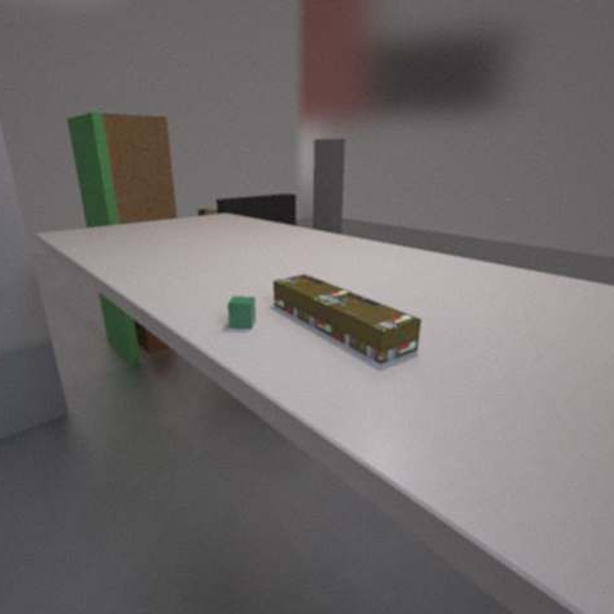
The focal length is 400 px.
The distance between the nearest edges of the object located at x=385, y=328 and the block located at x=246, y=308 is 4.7 cm.
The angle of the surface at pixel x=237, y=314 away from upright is 0 degrees.
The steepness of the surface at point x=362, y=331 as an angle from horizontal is 90 degrees.
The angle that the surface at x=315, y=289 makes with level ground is 0 degrees.
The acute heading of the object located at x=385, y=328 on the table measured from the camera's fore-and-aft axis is 36 degrees.
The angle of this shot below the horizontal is 21 degrees.
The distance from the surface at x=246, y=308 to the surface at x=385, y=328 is 16.3 cm.
